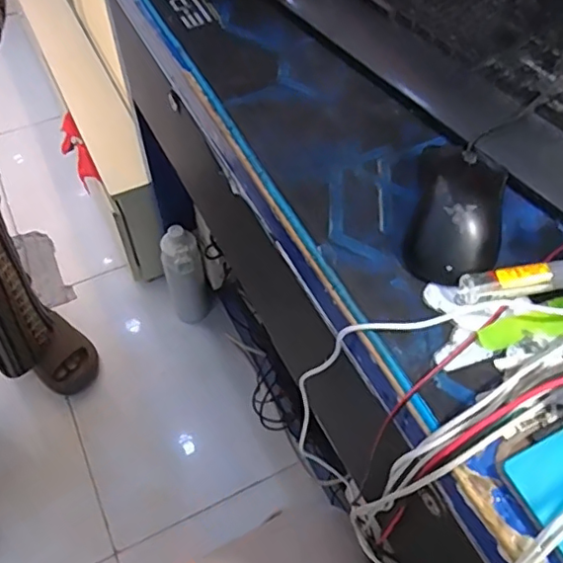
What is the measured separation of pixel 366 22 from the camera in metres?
0.557

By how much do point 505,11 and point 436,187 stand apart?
248mm

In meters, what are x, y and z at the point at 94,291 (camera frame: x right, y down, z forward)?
(-0.456, 0.025, 1.390)

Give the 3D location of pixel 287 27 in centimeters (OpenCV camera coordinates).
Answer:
(0.7, -26.3, 58.9)

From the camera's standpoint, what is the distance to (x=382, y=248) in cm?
43.4

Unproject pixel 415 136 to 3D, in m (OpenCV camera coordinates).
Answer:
(0.116, -0.126, 0.498)

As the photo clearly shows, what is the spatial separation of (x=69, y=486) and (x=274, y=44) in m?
1.054

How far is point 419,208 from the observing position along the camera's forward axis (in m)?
0.429

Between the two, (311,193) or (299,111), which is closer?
(311,193)

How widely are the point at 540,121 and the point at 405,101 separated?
0.116 metres

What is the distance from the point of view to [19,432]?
122.8 centimetres

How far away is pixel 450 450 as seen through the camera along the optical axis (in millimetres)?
347

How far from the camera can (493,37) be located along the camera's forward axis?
52.9cm

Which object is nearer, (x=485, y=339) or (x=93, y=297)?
(x=485, y=339)

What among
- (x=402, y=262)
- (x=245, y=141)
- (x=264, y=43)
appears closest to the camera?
(x=402, y=262)

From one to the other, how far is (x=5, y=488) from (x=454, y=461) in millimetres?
1156

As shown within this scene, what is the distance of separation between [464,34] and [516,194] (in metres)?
0.184

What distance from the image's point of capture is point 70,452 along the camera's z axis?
1250 mm

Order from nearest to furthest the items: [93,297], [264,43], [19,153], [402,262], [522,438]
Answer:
[522,438] → [402,262] → [264,43] → [93,297] → [19,153]

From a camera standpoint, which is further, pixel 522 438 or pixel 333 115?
pixel 333 115

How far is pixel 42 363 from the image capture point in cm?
120.8

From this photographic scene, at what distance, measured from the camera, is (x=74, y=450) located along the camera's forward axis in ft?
4.110
